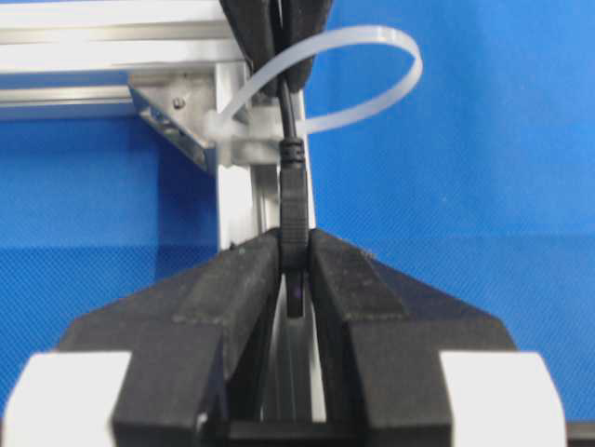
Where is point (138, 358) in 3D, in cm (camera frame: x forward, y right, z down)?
(6.9, -1.7, 1.6)

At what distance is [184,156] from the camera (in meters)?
0.216

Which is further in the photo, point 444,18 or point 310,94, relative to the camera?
point 444,18

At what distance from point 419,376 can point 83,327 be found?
1.66 inches

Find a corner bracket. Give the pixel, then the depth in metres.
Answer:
[177,115], 0.196 metres

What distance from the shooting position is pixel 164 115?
0.669ft

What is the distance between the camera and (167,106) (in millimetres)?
198

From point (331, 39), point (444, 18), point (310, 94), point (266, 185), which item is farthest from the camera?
point (444, 18)

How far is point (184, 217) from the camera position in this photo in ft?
0.677

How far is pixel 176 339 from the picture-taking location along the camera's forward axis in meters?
0.073

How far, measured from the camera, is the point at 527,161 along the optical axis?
0.224 m

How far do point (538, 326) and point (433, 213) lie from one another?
0.052m

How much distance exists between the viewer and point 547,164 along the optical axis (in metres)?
0.224

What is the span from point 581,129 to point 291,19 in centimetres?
14.1

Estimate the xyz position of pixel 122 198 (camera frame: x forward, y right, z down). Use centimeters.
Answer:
(20.8, -5.8, -0.7)

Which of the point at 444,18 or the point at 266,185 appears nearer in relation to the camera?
the point at 266,185

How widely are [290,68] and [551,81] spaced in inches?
5.28

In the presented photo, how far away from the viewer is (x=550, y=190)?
0.219 metres

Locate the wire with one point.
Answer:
(287,112)
